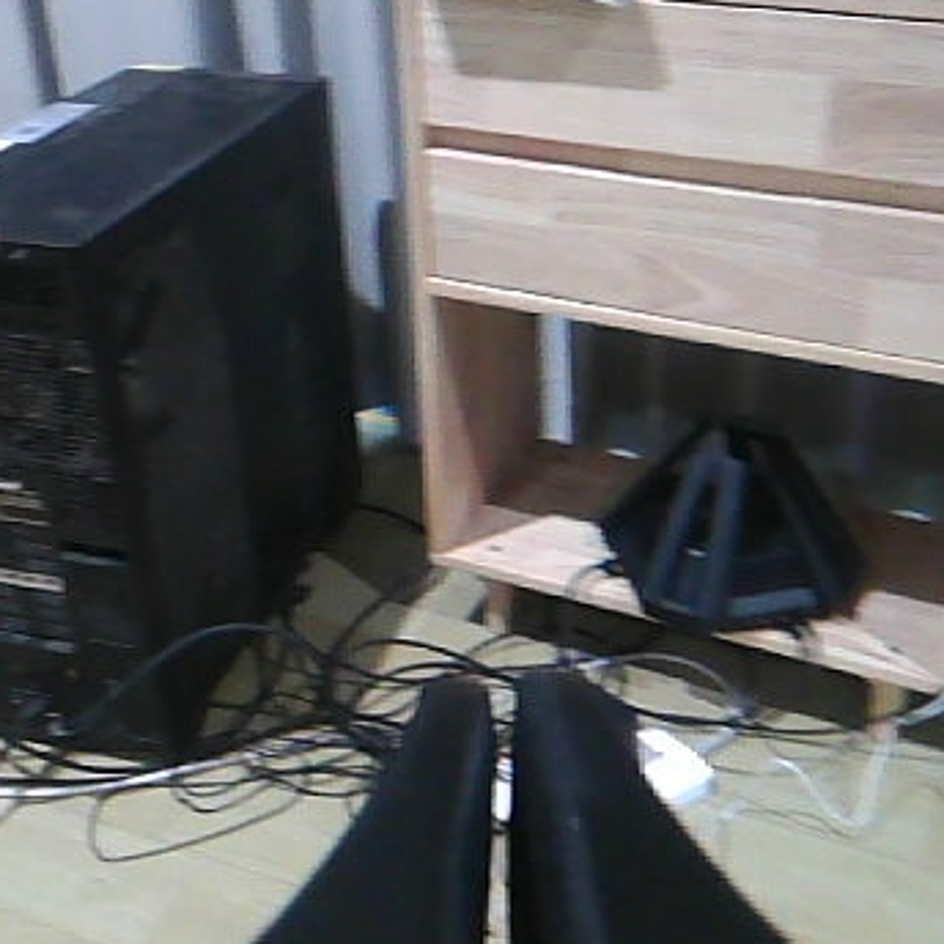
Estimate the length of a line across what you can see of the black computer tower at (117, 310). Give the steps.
True span: about 64.4 cm
Endpoints: (61, 103), (217, 675)
Apparent span = sqrt((217 - 61)^2 + (675 - 103)^2) = 593 px
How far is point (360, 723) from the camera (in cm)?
147.4
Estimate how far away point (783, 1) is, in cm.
111.2
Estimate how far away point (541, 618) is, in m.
1.619
